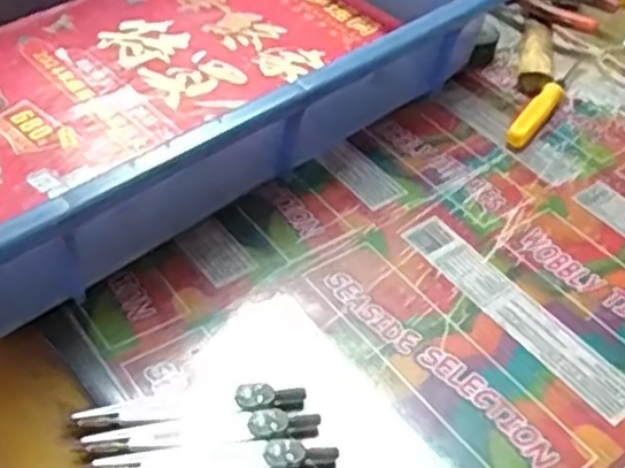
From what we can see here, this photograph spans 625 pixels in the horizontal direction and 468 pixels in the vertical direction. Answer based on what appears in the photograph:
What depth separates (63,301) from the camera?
1.302ft

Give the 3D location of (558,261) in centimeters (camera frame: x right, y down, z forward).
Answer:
(14.3, 1.6, 46.7)

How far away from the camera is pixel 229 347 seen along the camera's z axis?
0.397m

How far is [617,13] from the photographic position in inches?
25.49

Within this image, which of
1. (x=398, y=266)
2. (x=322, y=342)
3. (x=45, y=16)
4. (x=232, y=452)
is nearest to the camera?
(x=232, y=452)

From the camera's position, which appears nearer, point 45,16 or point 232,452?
point 232,452

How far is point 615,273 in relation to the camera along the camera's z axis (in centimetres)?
46.5

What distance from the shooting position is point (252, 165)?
0.445 meters

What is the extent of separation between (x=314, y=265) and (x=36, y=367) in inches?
6.30

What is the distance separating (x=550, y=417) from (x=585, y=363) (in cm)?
4.2

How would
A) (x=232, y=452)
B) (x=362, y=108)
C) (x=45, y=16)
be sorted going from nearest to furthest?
(x=232, y=452) → (x=362, y=108) → (x=45, y=16)

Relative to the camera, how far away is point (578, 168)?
53.1cm

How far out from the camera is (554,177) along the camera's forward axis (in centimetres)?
52.0

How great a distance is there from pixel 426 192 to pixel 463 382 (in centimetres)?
14.1

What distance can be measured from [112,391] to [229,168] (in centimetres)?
13.4

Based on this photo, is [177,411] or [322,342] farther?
[322,342]

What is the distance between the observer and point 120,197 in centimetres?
36.4

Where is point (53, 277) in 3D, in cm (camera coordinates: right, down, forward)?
(-12.6, 2.1, 37.5)

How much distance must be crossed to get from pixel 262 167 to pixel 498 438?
0.639ft

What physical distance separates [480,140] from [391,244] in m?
0.123

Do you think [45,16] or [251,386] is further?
[45,16]

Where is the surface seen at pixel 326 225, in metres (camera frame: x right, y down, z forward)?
(0.008, -0.005, 0.470)

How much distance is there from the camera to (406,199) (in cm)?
49.3
